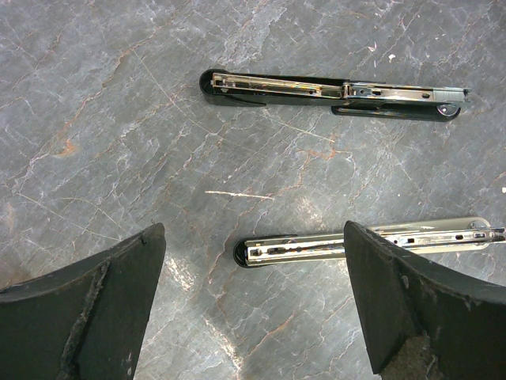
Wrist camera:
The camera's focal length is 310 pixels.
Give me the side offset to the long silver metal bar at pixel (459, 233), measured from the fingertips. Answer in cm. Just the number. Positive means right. 21.0
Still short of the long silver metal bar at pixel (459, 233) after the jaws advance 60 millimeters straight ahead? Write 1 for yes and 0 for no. 1
